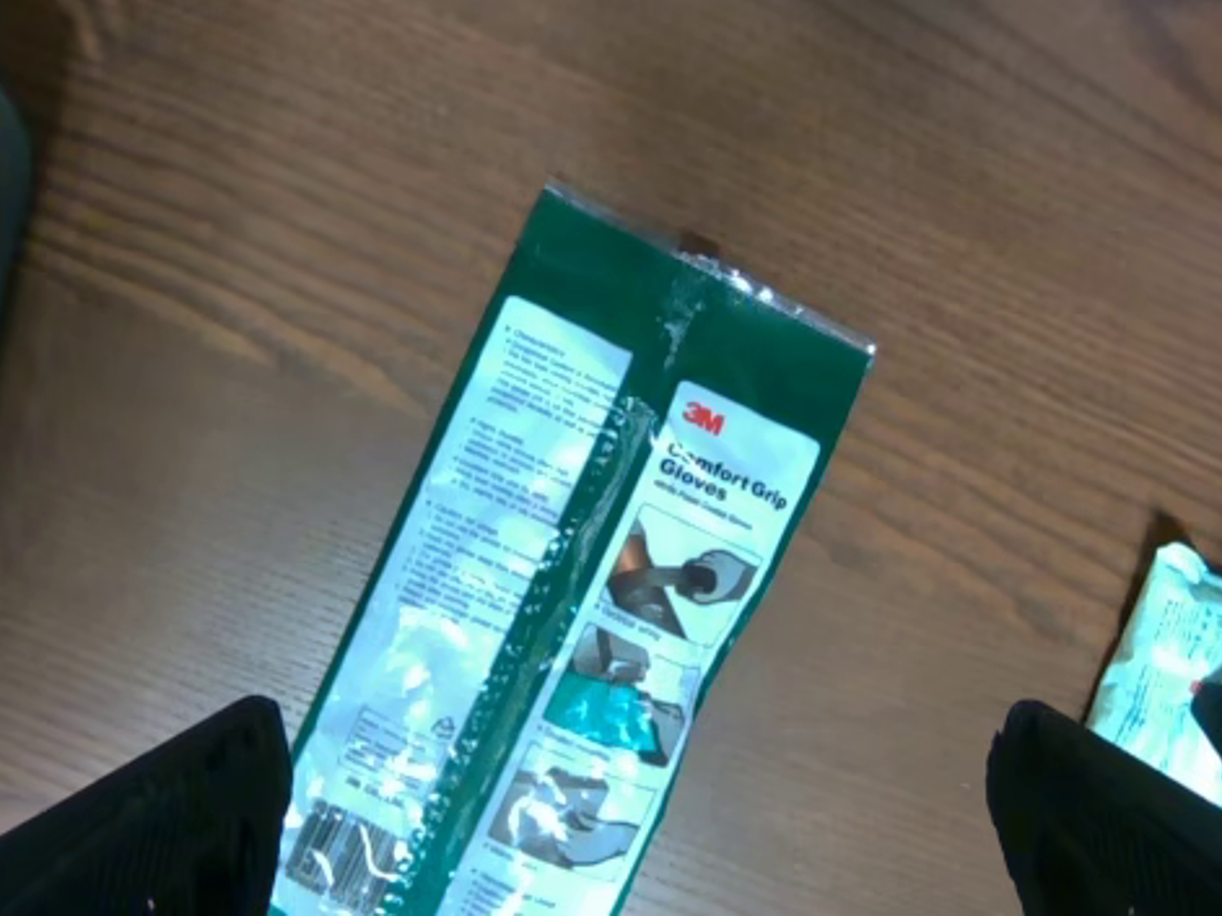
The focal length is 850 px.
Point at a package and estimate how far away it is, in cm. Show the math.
Pixel: (642, 421)
Opposite edges: (391, 538), (709, 684)
Size in pixels = √((709 − 391)² + (684 − 538)²) = 350 px
Real size ≈ 12.8 cm
Depth = focal length × real size ÷ size in pixels = 850 × 12.8 ÷ 350 = 31.1 cm
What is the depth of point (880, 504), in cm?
32.9
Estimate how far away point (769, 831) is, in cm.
33.2
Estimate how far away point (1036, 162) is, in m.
0.327
